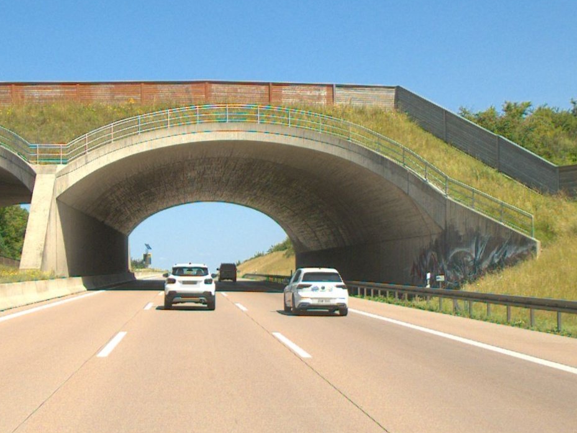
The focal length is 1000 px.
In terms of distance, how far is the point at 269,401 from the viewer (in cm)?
1141

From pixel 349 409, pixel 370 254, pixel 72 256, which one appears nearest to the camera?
pixel 349 409

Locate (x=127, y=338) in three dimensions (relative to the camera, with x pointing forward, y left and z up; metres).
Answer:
(20.67, 3.35, -2.42)

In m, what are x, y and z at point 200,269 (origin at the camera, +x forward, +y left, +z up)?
(32.19, 2.82, -1.63)

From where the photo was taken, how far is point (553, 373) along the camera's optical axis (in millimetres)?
15330

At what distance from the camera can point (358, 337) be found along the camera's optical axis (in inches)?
866

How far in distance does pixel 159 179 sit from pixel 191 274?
4428 centimetres

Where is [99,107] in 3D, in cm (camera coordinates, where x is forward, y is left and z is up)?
(6074, 1152, 633)

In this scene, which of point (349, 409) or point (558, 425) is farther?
point (349, 409)

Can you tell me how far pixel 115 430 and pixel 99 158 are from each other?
47.5 m

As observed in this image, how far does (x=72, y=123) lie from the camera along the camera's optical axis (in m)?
59.7

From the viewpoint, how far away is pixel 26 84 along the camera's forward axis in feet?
202

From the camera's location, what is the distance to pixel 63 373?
13934 mm

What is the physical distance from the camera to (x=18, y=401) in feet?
36.2

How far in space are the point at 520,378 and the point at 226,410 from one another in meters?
5.28

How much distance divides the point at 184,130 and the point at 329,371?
44.9 meters

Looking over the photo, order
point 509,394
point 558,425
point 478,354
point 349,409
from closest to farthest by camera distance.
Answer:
point 558,425, point 349,409, point 509,394, point 478,354

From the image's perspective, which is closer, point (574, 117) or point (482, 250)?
point (482, 250)

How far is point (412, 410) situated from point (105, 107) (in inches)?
2049

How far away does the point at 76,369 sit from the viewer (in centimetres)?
1452

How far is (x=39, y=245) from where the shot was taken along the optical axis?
48.0m

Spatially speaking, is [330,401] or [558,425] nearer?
[558,425]

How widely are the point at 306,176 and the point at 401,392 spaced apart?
58.8 m
